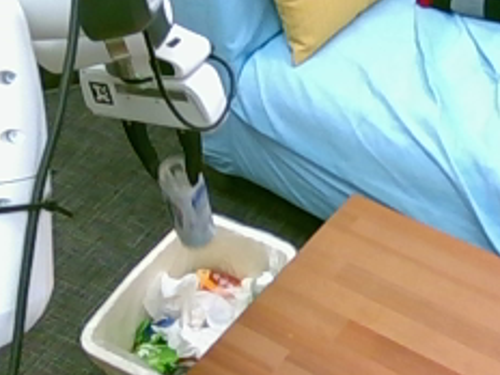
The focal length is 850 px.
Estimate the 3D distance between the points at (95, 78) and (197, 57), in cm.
15.7
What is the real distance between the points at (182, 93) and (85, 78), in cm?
14.4
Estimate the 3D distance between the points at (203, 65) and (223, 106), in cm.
5.5
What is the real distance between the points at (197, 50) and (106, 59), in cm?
12.8
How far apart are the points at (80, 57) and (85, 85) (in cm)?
20.4
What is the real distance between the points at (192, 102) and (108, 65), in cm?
10.5
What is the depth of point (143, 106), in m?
1.049
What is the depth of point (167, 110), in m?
1.035
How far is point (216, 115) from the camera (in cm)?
101.9
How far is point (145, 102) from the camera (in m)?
1.042
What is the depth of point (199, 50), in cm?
98.8
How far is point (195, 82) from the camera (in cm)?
98.3
